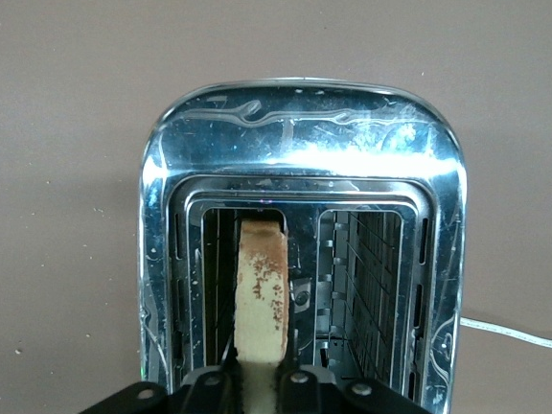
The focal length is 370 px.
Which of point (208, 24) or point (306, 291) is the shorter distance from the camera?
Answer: point (306, 291)
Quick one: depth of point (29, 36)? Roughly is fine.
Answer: 34 centimetres
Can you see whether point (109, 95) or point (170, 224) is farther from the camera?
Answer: point (109, 95)
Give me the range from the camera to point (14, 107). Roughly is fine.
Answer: 35 centimetres
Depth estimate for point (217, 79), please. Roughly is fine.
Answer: 34 centimetres
